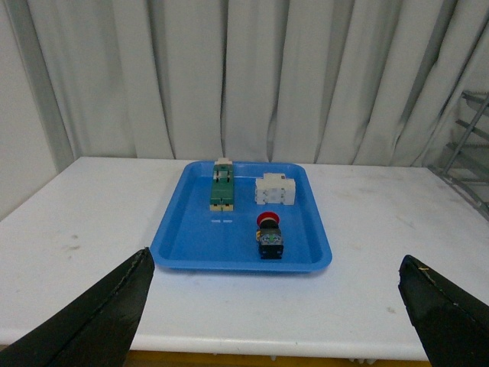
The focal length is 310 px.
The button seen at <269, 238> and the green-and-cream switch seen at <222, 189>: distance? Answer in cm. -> 16.2 centimeters.
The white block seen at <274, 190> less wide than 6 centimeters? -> Nope.
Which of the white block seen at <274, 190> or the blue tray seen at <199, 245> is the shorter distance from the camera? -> The blue tray.
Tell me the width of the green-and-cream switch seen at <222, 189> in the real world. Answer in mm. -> 41 millimeters.
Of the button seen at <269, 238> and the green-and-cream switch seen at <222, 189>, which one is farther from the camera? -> The green-and-cream switch.
